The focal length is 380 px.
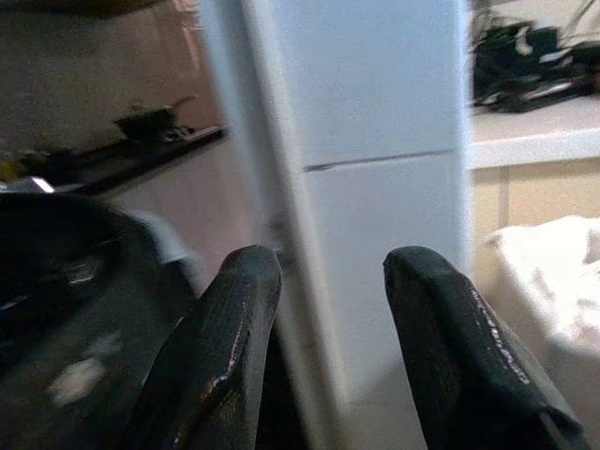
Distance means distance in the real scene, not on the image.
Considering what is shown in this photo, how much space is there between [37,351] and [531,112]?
0.65 meters

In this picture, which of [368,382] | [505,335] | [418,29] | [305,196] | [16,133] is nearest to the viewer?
[505,335]

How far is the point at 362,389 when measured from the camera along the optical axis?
42.7 centimetres

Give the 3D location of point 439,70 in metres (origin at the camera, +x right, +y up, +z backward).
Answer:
(0.092, 0.105, -0.257)

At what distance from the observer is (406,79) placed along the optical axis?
0.862ft

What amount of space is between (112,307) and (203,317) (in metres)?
0.17

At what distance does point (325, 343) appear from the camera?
39.0 centimetres

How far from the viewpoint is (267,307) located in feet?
0.28

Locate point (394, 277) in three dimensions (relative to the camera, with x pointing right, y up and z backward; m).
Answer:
(0.023, -0.013, -0.098)

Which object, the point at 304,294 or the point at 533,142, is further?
the point at 533,142

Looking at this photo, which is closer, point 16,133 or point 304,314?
point 304,314

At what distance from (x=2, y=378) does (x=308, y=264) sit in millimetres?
230

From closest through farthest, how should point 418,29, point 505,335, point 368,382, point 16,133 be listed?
point 505,335 → point 418,29 → point 368,382 → point 16,133

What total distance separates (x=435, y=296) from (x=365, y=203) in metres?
0.25

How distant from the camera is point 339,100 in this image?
0.911ft

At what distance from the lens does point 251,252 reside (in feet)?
0.31

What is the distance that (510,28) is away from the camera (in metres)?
0.72

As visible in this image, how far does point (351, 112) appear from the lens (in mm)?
280

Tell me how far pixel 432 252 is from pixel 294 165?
0.23 metres

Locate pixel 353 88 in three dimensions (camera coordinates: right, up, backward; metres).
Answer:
(0.036, 0.098, -0.272)

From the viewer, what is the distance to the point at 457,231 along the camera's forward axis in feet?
1.02

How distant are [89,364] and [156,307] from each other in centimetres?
5.7
